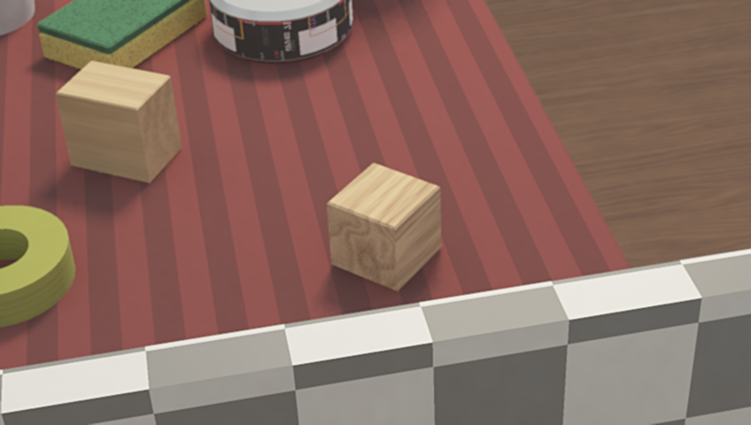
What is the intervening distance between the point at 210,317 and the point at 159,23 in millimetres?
253

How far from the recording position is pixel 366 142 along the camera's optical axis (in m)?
0.73

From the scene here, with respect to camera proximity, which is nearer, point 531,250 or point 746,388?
point 746,388

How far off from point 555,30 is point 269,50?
139.1 cm

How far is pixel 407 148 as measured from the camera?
727 millimetres

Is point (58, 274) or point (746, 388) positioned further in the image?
point (58, 274)

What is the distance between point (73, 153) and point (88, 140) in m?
0.02

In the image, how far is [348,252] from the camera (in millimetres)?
638

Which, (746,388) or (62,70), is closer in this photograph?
(746,388)

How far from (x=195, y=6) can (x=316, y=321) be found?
0.43 metres

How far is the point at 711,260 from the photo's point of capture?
46.9 cm

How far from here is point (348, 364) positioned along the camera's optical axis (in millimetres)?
441

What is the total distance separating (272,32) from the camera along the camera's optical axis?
2.576ft

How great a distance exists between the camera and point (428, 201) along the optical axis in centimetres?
62.9

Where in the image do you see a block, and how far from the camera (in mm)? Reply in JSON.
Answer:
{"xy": [120, 120], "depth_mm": 692}

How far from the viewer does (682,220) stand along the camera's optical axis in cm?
173.0

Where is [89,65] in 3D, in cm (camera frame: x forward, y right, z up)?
(71.9, -15.2, 7.8)

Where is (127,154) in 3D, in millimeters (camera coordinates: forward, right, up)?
(705, -129, 30)
